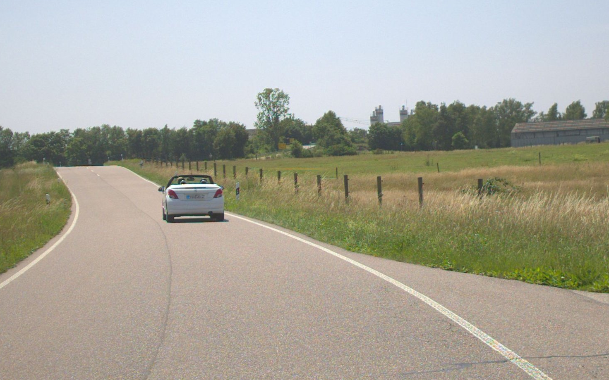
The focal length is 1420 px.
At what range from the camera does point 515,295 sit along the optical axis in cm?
1675

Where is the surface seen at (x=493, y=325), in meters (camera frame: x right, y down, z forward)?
(1.81, 1.29, 13.51)

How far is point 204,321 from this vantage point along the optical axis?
46.9 ft

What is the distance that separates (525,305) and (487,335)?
9.70ft

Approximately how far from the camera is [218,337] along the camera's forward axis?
13.0m

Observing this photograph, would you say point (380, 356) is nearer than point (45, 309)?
Yes

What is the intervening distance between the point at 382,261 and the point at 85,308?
7110mm

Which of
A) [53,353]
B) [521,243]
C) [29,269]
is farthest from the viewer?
[29,269]

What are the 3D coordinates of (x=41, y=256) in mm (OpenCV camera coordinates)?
(-5374, 1346, 29089)

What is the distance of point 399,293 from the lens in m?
17.2

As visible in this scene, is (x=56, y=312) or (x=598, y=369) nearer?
(x=598, y=369)

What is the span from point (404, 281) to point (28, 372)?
824cm

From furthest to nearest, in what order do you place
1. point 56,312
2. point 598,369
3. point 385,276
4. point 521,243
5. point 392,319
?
1. point 521,243
2. point 385,276
3. point 56,312
4. point 392,319
5. point 598,369

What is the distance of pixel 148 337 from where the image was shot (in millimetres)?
13063

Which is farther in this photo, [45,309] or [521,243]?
[521,243]

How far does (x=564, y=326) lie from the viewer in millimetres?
13395

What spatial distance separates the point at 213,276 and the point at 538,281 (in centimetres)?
464

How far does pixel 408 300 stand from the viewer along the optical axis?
16.2 m

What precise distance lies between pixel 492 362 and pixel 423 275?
29.8 feet

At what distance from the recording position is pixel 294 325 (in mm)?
13769

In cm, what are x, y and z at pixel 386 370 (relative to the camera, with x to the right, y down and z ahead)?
(62, 135, 1065)

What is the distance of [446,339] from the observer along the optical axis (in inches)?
488

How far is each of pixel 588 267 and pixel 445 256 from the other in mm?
4210
